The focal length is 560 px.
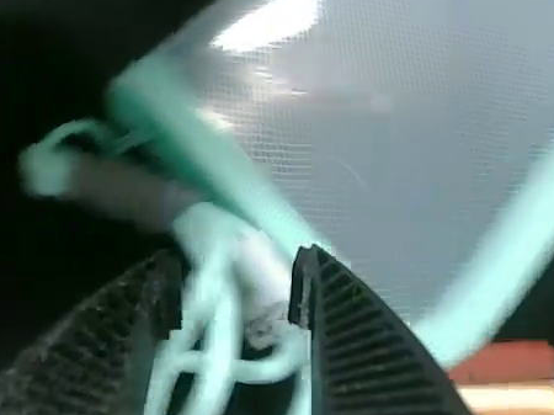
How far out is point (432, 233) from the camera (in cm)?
19.0

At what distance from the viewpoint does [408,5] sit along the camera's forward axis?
21.3cm

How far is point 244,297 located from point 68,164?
6.4 centimetres

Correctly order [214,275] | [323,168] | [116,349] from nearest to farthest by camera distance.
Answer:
1. [116,349]
2. [214,275]
3. [323,168]

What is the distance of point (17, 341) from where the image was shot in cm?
15.1

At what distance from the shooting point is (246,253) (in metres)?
0.155

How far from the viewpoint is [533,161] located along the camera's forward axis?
0.679ft

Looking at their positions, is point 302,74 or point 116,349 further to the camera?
point 302,74

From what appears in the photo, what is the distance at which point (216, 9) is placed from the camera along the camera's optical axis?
19.3 centimetres

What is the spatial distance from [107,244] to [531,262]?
0.136m

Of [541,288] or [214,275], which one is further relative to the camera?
[541,288]

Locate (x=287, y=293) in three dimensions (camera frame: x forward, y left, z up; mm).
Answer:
(156, -3, -24)

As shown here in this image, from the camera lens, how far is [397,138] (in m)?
0.197

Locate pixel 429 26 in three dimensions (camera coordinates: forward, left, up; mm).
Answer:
(213, -56, 67)

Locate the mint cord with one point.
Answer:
[186, 331]

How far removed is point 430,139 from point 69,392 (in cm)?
15.1

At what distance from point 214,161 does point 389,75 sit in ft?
0.268

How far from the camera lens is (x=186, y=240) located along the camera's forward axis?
6.20 inches
